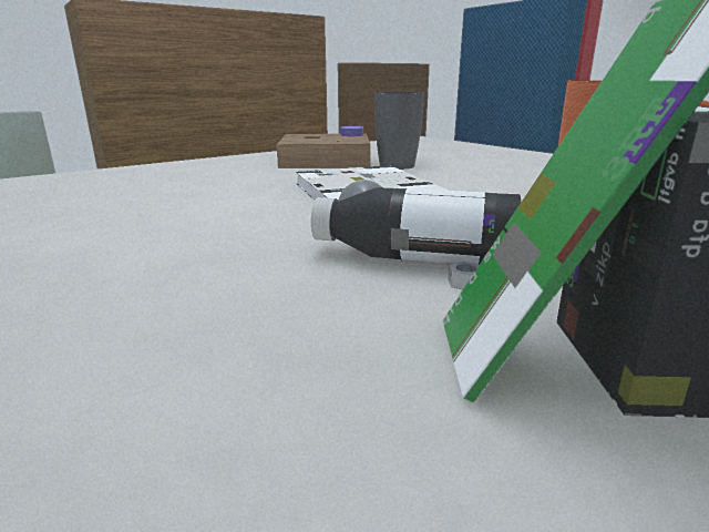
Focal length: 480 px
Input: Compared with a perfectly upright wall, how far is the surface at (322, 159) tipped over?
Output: Approximately 0°
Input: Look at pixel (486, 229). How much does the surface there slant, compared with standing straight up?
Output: Approximately 16°
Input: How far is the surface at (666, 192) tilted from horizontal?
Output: Approximately 90°
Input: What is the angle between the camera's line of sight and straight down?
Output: Approximately 68°
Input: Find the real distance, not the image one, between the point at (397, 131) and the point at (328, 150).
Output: Approximately 96 mm
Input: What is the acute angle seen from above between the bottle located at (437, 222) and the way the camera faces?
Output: Approximately 76°
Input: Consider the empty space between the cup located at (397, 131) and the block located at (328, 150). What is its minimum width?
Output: Approximately 9 mm
